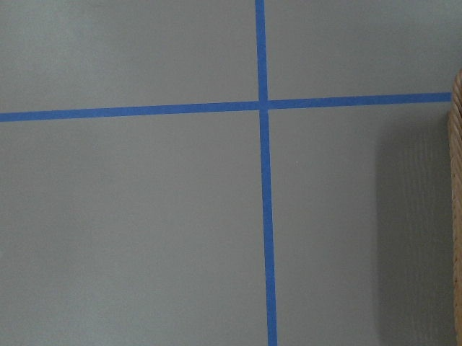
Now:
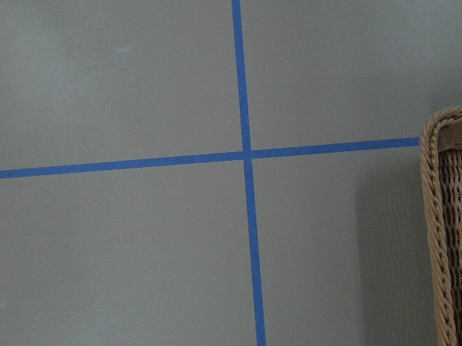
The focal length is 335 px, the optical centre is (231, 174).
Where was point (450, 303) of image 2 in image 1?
out of view
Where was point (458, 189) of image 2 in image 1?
out of view
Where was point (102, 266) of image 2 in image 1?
[106, 217]
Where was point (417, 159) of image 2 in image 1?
[443, 116]
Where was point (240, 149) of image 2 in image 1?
[256, 99]
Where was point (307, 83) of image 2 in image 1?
[330, 30]
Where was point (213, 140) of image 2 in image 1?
[227, 88]
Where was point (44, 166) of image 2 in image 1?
[45, 110]
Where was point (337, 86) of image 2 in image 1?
[362, 35]
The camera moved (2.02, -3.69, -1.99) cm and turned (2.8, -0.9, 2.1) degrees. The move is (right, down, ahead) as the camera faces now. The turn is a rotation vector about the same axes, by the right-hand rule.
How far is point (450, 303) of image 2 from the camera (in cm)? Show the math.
Same point in image 1: out of view, so can't triangulate
Depth ≈ 30.0 cm
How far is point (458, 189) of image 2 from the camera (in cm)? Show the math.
Same point in image 1: out of view, so can't triangulate
Depth ≈ 35.9 cm
